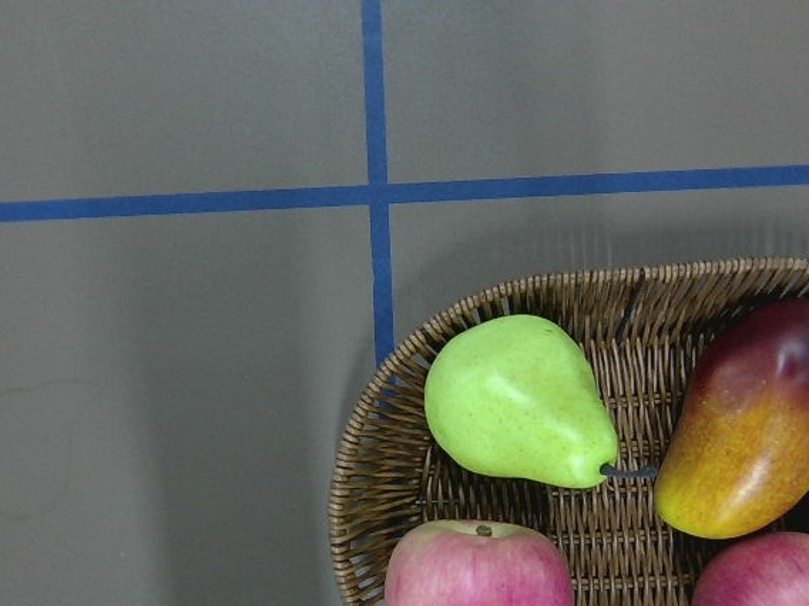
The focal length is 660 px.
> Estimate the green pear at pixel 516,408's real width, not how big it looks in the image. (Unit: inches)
3.1 inches
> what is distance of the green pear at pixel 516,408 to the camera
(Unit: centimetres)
28.0 centimetres
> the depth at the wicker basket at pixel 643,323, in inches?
12.6 inches
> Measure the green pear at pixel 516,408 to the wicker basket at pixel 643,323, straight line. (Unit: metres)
0.087 metres
